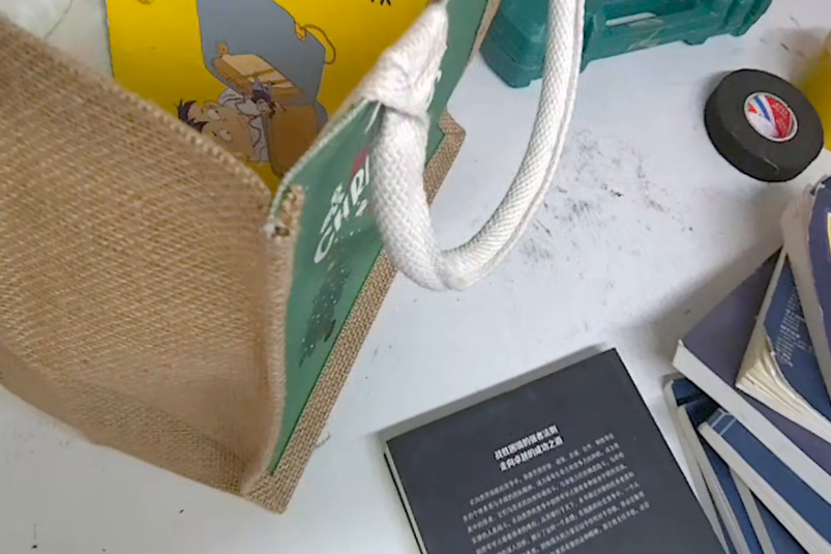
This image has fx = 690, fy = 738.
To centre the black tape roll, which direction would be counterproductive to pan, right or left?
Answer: Left.
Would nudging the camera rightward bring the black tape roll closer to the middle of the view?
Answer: Yes.
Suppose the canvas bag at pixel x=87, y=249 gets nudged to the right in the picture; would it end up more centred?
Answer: Yes.
